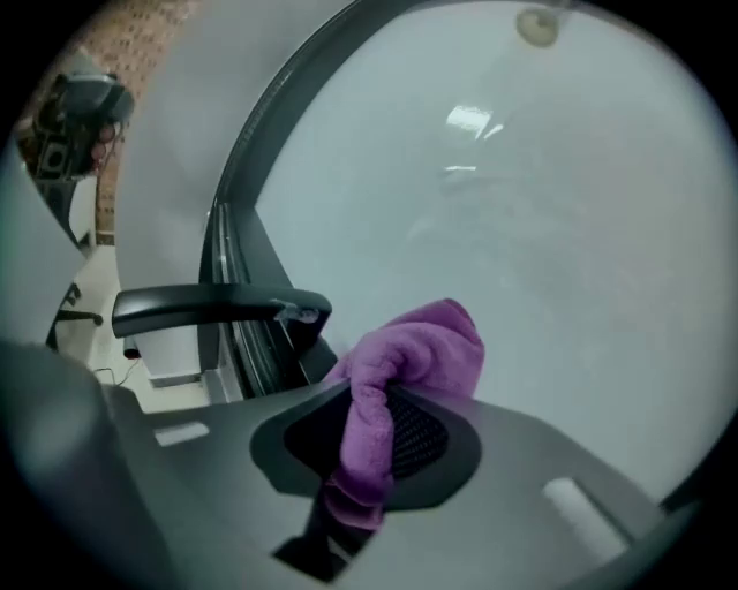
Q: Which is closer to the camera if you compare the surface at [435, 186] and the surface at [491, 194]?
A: surface at [491, 194]
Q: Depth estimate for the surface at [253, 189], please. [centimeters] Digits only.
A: 34.1
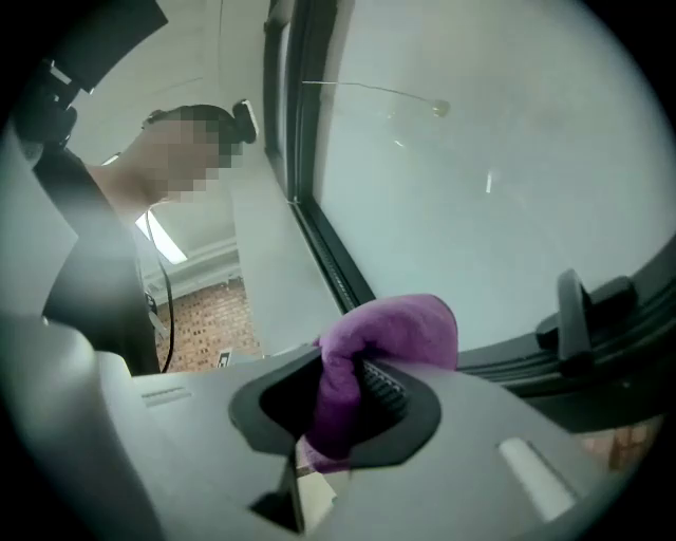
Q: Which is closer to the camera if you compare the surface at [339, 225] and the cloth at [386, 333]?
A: cloth at [386, 333]
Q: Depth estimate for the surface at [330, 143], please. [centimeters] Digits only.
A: 41.5
